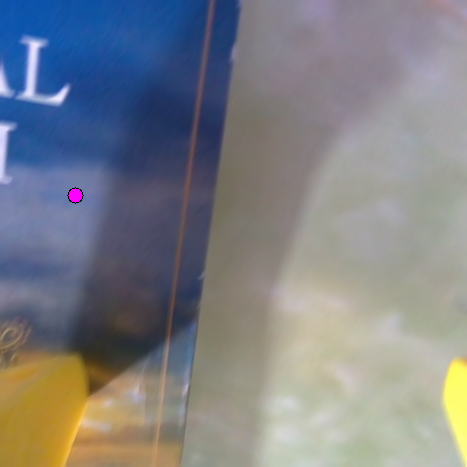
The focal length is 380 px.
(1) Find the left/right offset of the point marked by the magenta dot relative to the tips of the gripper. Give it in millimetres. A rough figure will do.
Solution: 45 millimetres left.
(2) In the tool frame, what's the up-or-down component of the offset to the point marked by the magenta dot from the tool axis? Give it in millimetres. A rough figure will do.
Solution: 36 millimetres up.
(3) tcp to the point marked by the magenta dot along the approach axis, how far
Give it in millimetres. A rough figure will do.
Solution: 13 millimetres.
